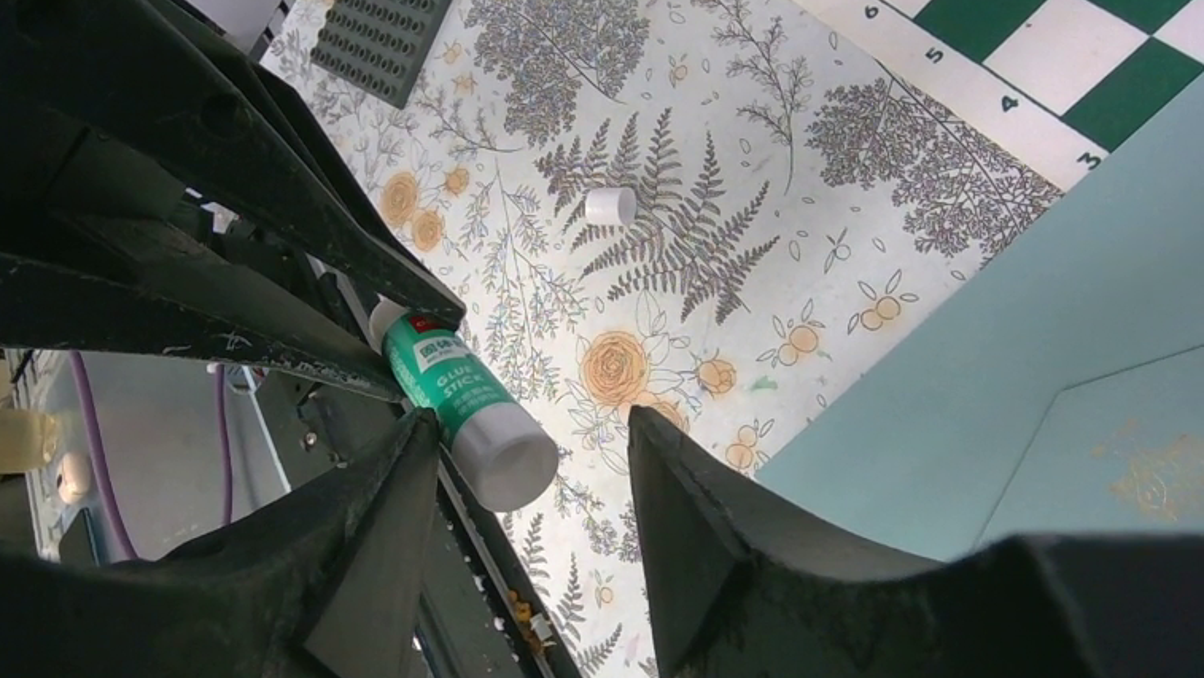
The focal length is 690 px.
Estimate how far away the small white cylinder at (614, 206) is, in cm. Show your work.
Actual size ≈ 2.7 cm
Endpoints: (586, 206), (636, 206)
Apparent size = 636 - 586 = 50 px
Depth = focal length × actual size / apparent size = 690 × 2.7 / 50 = 37.3 cm
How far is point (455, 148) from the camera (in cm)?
45.7
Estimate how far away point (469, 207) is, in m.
0.44
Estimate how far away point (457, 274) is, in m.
0.44
